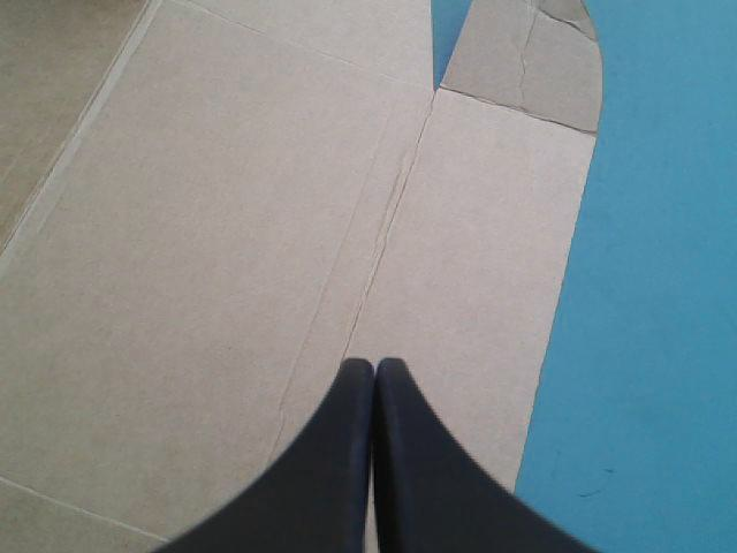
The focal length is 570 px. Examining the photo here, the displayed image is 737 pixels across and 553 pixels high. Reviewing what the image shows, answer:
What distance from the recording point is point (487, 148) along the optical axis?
1.100ft

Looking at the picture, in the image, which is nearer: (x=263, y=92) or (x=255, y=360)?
(x=255, y=360)

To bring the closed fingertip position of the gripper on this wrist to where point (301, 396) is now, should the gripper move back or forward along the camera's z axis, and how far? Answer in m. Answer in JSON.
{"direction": "forward", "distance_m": 0.159}

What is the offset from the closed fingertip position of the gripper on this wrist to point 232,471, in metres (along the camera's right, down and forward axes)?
(-0.065, 0.072, 0.146)

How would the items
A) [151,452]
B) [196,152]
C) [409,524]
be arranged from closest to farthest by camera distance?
1. [409,524]
2. [151,452]
3. [196,152]

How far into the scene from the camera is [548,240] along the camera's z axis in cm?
31.8

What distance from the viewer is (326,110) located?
13.28 inches

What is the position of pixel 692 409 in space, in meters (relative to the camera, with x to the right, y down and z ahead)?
(0.166, 0.081, 0.292)

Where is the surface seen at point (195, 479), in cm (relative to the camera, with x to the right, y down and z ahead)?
(-8.0, 10.7, 26.6)

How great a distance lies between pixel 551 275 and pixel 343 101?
15.6cm

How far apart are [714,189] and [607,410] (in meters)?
0.149

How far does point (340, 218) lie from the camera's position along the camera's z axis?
315mm

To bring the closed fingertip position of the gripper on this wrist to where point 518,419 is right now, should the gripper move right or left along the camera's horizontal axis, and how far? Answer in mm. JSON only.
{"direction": "right", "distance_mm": 74}

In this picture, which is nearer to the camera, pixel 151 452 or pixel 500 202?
pixel 151 452

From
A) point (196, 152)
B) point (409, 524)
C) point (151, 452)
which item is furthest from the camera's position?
point (196, 152)

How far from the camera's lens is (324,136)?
0.331 m

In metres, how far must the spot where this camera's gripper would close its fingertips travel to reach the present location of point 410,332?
0.175

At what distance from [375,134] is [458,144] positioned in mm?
49

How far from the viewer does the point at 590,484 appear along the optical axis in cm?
27.7

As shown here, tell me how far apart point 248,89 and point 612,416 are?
269mm

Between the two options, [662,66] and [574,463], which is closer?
[574,463]

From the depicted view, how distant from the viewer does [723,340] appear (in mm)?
305

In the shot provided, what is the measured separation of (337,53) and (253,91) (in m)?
0.057

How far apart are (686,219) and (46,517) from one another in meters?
0.361

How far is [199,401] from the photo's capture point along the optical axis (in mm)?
278

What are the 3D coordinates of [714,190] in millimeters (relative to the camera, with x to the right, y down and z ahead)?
(203, -34, 335)

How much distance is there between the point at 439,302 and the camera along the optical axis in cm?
30.2
